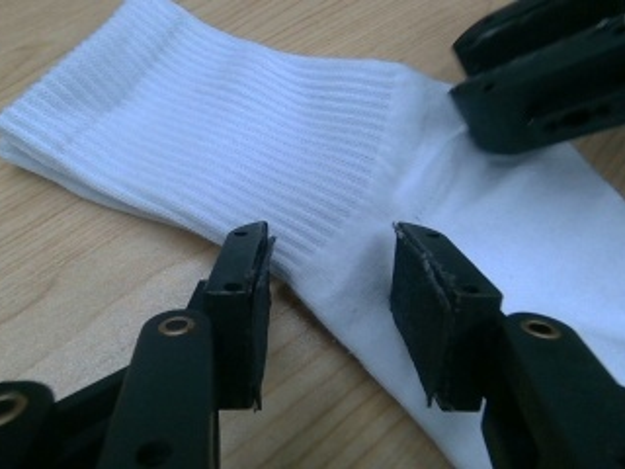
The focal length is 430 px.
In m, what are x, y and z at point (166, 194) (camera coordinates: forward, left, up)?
(0.115, 0.040, 0.011)

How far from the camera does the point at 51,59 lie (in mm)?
151

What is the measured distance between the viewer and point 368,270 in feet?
0.315

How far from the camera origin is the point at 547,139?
0.120 metres

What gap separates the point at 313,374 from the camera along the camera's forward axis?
4.05 inches

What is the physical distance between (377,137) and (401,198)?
0.088ft

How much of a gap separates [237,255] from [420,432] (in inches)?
2.35

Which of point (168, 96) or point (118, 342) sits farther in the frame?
point (168, 96)

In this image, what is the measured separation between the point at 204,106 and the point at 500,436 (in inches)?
4.57

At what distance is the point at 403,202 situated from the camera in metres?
0.106

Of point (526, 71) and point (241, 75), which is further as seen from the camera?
point (241, 75)

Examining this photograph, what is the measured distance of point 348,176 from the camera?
0.105m

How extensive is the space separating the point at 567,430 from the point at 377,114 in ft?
0.321

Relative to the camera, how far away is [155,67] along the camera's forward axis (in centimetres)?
13.6

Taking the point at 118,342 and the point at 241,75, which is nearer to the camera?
the point at 118,342

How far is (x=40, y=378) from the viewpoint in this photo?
99 millimetres

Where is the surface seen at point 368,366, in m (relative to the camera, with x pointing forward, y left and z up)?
(0.102, -0.013, -0.032)

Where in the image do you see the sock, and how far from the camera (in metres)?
[288,127], 0.117 metres
